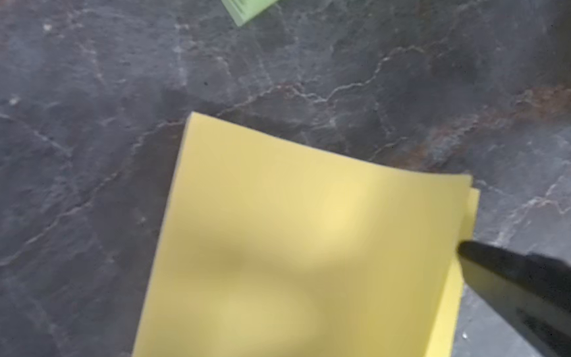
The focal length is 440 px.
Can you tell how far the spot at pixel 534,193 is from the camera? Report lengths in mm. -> About 153 millimeters from the camera.
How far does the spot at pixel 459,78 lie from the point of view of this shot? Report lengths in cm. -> I'd say 14.3 centimeters.
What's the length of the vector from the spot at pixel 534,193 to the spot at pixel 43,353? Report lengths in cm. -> 15.2 centimeters
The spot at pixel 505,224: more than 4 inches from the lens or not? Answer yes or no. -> yes
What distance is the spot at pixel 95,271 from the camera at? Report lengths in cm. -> That's 10.6 centimeters.
